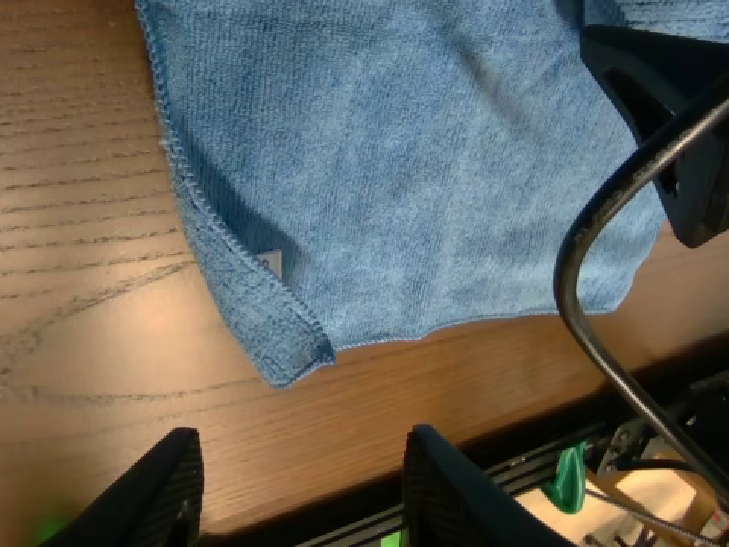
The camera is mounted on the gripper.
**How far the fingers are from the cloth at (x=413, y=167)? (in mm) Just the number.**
150

